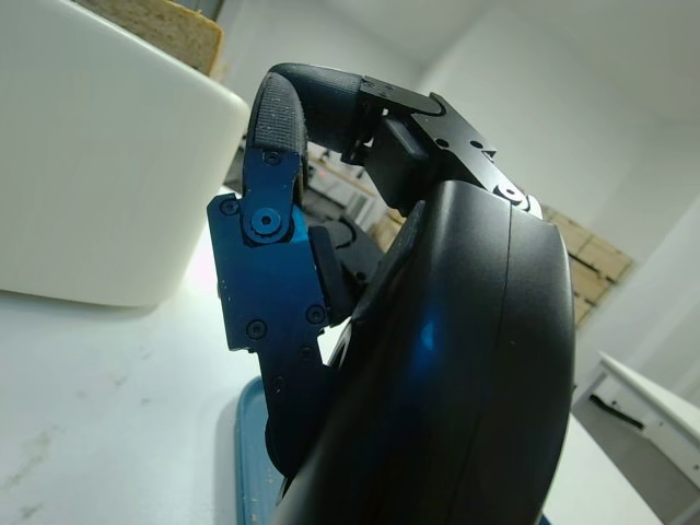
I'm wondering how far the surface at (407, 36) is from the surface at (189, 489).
362.6 cm
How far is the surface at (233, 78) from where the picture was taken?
319.3 cm
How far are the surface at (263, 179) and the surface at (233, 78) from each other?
371.2 cm
